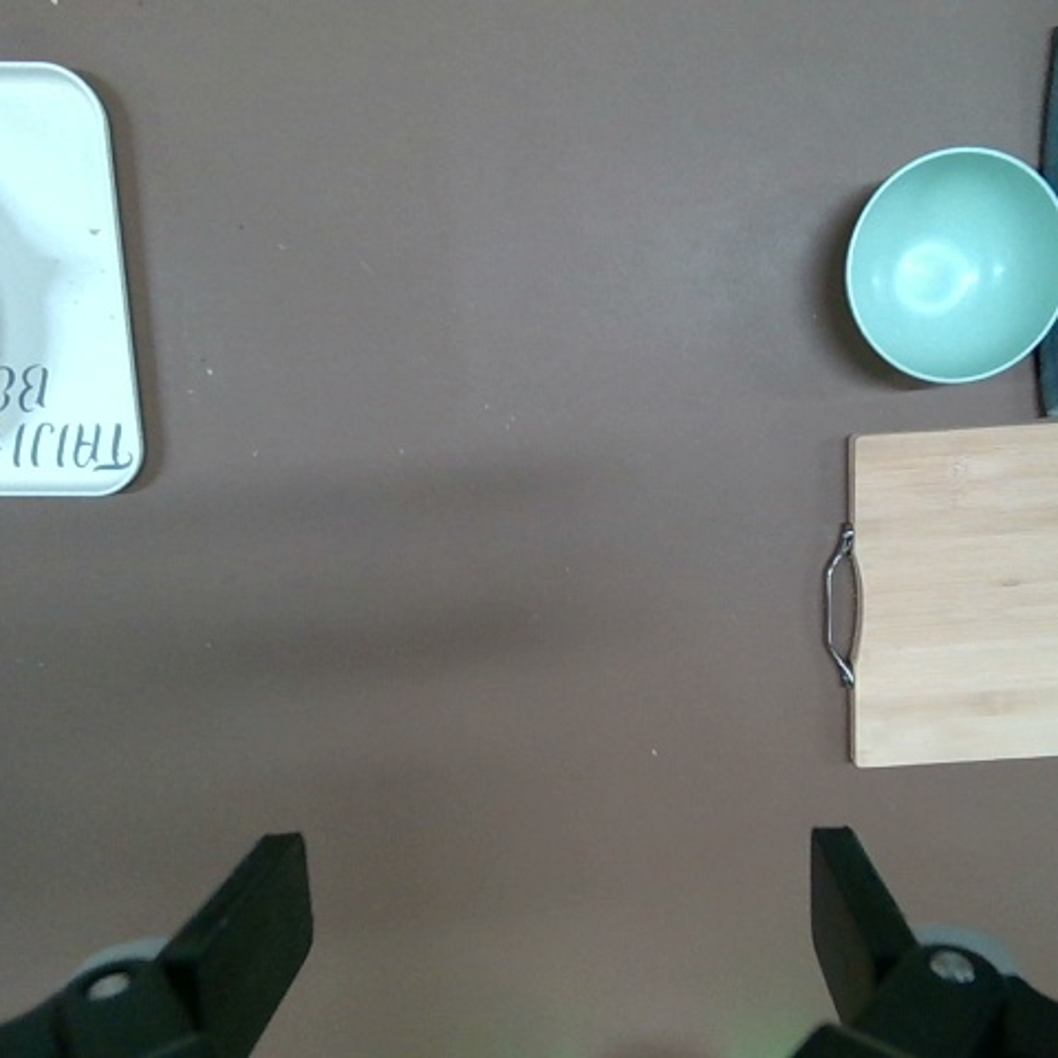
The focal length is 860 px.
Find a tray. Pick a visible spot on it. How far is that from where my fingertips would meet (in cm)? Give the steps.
Where the fingertips would meet: pixel (563, 843), depth ≈ 16.4 cm
Tray: pixel (9, 137), depth ≈ 52.8 cm
Ahead = object depth - fingertip depth = 52.8 - 16.4 = 36.4 cm
Right of the fingertips ≈ -37.0 cm
Down from the fingertips ≈ -30.6 cm
Distance = sqrt(ahead^2 + right^2 + down^2) = sqrt(36.4^2 + (-37.0)^2 + (-30.6)^2) = 60.3 cm
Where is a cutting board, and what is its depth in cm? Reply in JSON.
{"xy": [1028, 605], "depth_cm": 57.7}
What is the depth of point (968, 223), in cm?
52.2
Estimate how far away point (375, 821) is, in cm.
62.0
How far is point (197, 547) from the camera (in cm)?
57.9
